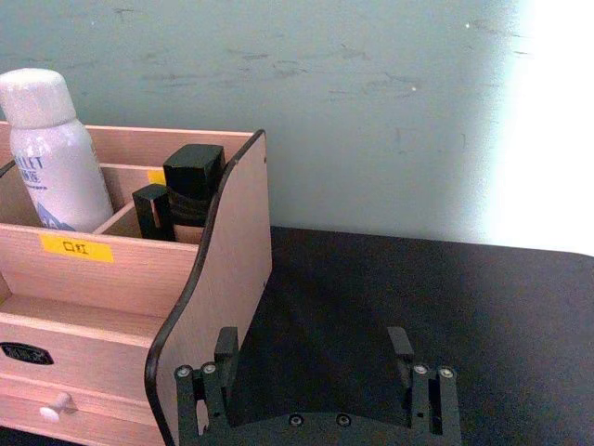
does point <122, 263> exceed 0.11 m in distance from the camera Yes.
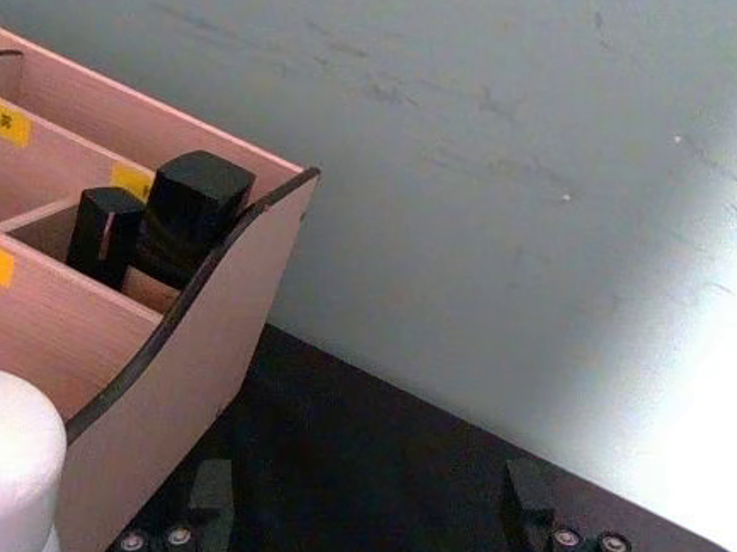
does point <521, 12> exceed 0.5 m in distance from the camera No.
